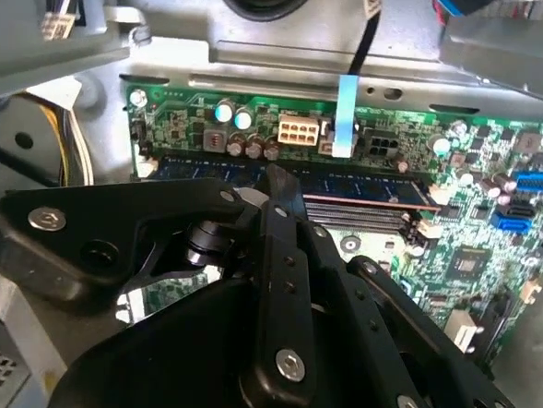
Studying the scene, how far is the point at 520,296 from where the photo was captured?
22.6 cm

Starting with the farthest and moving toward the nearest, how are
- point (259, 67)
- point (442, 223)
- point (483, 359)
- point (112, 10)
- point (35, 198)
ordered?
point (483, 359) > point (442, 223) > point (259, 67) > point (112, 10) > point (35, 198)

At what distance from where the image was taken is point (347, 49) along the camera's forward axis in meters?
0.176

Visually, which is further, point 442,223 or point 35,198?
point 442,223

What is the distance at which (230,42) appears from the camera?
175 mm

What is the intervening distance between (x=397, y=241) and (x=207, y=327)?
16.3 centimetres

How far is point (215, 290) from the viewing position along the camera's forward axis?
82 millimetres

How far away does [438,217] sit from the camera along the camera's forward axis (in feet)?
0.652

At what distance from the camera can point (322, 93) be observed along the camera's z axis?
0.179 meters

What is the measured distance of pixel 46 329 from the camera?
0.060 m

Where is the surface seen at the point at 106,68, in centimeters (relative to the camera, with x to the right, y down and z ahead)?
(-8.2, -6.7, 17.8)

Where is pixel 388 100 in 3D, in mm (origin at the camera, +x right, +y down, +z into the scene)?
(58, -52, 181)

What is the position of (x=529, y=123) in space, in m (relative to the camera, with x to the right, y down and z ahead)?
(0.126, -0.040, 0.178)

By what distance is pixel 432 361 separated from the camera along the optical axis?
8.9cm

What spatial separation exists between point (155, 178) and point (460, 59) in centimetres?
14.4

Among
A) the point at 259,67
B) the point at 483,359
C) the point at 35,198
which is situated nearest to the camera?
the point at 35,198

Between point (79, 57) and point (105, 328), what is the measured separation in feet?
0.348

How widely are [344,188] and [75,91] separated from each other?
0.127 metres

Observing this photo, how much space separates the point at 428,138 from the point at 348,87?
5.4 centimetres

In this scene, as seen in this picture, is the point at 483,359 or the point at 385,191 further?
the point at 483,359

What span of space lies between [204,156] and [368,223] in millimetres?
94

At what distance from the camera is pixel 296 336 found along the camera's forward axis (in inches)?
2.72

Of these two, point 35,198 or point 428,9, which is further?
point 428,9
